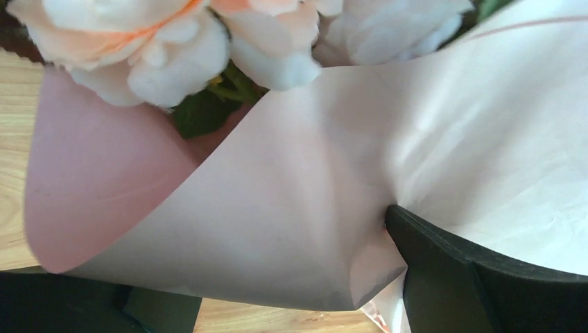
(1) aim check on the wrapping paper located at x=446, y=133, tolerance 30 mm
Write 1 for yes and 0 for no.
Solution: 0
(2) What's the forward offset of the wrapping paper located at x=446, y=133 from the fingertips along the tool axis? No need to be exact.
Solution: 12 mm
